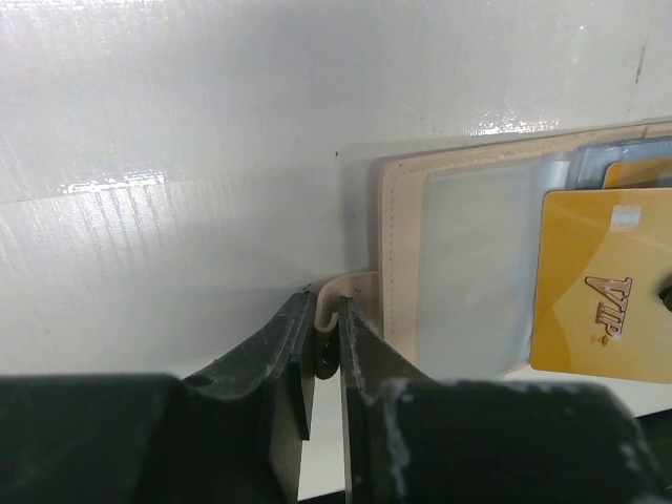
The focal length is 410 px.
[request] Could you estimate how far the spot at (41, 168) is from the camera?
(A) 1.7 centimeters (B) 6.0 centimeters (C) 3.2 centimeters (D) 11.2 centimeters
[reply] D
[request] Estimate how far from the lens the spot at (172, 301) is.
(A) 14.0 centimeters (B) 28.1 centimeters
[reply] A
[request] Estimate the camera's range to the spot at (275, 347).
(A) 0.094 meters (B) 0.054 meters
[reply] A
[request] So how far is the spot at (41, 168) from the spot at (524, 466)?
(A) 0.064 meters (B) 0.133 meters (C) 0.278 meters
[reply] B
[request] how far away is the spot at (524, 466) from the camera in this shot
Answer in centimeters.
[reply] 3.0 centimeters
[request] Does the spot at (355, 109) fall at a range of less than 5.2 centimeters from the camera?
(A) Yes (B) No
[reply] B
